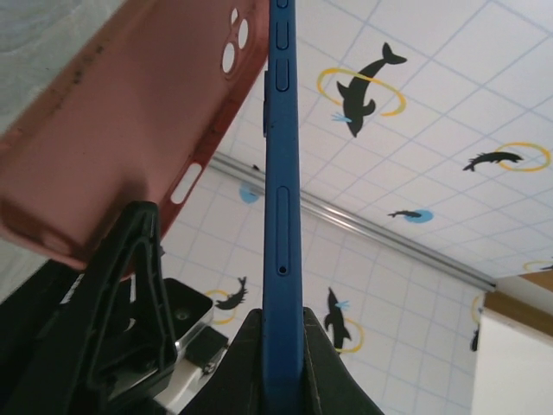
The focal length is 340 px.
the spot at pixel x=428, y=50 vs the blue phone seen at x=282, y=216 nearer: blue phone seen at x=282, y=216
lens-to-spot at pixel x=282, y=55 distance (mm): 96
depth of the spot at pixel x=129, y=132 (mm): 120
